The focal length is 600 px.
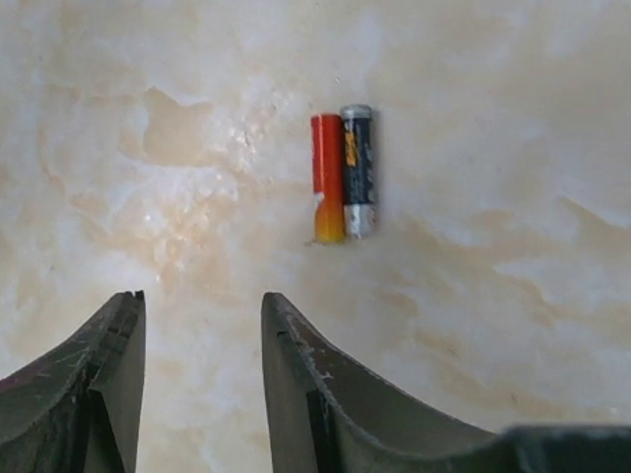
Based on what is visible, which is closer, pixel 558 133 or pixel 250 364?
pixel 558 133

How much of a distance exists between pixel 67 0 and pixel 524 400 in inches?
9.08

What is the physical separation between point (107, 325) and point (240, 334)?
11.1cm

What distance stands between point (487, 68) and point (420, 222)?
0.170 ft

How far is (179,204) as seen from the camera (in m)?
0.227

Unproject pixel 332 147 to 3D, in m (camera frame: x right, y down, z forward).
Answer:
(0.005, -0.029, 0.200)

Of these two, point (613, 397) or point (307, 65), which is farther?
point (307, 65)

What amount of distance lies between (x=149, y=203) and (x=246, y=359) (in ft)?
0.235

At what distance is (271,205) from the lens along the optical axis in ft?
0.709

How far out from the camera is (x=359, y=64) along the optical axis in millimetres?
206

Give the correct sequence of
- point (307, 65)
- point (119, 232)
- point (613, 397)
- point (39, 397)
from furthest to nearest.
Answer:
point (119, 232) > point (307, 65) > point (613, 397) > point (39, 397)

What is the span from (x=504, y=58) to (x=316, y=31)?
0.202ft

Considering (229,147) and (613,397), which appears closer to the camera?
(613,397)

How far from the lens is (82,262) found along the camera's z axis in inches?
9.48

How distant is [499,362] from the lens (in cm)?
19.6

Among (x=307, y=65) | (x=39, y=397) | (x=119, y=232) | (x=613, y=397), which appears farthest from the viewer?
(x=119, y=232)

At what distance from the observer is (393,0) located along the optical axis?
0.203 meters

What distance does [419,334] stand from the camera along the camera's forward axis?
20.2cm

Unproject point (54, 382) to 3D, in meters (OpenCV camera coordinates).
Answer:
(-0.038, 0.022, 0.084)

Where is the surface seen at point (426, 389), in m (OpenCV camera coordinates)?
(0.035, 0.049, 0.202)

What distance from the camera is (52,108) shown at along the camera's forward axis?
0.802 ft

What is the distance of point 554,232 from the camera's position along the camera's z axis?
191 millimetres
